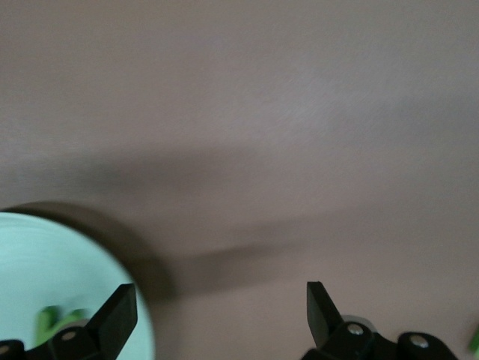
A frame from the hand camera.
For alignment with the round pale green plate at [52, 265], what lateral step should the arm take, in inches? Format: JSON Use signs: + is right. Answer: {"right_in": -5}
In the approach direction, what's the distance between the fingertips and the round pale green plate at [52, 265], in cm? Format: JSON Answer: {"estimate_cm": 6}
